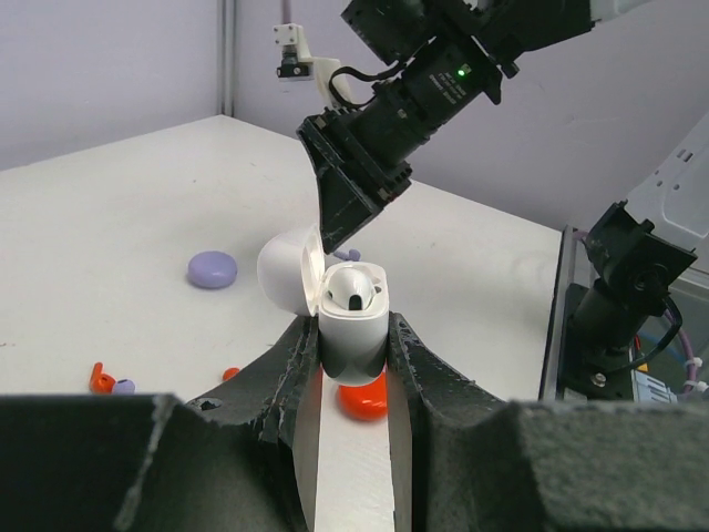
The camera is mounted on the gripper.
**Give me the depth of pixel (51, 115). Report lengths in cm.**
61.2 cm

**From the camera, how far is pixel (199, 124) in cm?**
82.6 cm

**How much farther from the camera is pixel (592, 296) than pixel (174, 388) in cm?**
12.2 cm

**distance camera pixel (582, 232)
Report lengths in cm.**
73.1 cm

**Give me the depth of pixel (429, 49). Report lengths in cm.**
33.0 cm

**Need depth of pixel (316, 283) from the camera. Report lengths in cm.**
12.6 cm

